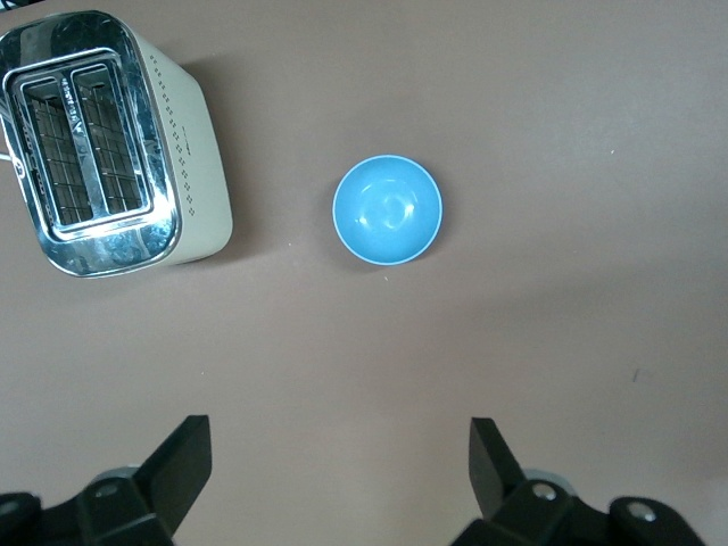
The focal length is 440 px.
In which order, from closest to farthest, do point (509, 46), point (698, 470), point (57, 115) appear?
point (57, 115), point (509, 46), point (698, 470)

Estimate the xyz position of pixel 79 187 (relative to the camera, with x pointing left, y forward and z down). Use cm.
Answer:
(30.8, 46.6, -9.7)

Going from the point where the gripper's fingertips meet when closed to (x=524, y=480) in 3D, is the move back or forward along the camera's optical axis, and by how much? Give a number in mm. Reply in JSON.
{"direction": "back", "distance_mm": 51}

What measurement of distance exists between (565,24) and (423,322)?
426 millimetres

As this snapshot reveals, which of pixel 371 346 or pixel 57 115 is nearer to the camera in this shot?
pixel 57 115

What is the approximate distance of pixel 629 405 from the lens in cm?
60.7

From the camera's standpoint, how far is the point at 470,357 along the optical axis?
0.610m

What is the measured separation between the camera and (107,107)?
0.449 meters

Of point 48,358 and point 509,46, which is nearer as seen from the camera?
point 509,46

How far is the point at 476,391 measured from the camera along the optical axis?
0.615m

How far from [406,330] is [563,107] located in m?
0.359

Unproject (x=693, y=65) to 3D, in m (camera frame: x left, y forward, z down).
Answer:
(-0.413, 0.556, -0.270)

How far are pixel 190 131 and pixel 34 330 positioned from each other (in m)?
0.398

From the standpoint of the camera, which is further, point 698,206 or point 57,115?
point 698,206

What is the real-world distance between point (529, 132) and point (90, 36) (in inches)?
19.76

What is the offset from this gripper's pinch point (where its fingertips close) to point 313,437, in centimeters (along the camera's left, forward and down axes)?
(6.8, 46.9, 16.7)

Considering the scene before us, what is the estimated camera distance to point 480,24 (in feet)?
1.846

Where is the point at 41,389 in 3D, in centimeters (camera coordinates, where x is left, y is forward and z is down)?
(48.1, 64.4, 16.5)

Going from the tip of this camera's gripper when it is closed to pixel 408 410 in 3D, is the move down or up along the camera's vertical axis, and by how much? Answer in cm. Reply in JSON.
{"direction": "down", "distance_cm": 12.4}

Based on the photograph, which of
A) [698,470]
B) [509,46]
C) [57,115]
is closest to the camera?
[57,115]

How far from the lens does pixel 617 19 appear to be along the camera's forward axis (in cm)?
55.4

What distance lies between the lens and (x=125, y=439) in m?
0.647

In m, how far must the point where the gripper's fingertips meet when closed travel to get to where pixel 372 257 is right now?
0.406

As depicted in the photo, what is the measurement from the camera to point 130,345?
631mm

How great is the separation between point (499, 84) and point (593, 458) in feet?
1.738

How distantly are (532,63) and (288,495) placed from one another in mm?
687

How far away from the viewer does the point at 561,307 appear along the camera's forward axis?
59.7 centimetres
